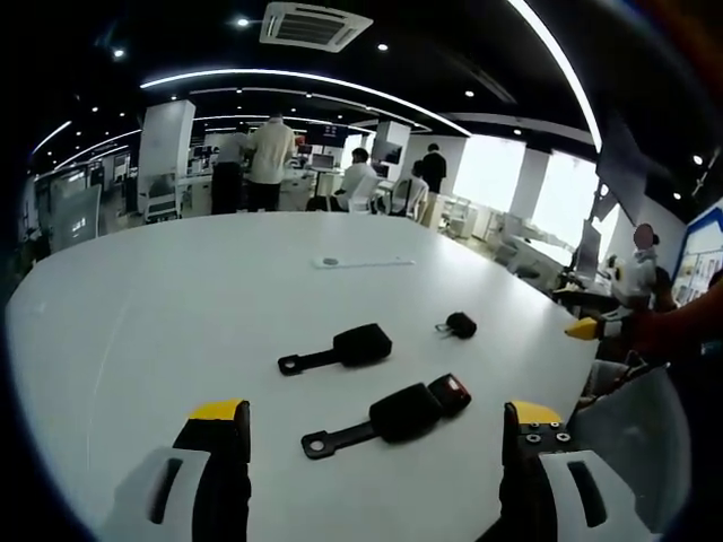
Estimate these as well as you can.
what is distance of pixel (292, 200) to the camera
Measure in m. Roughly is fine.
~2.9 metres
Distance of pixel (332, 101) from the lens? Measure in m. Roughly is fine.
~4.2 metres
What's the depth of pixel (565, 239) in this frame? Measure in m. Roughly is fine.
~3.1 metres
Say how much deeper pixel (395, 233) sits than pixel (505, 288). Measure in m. Roughly is fine.
~0.3 metres
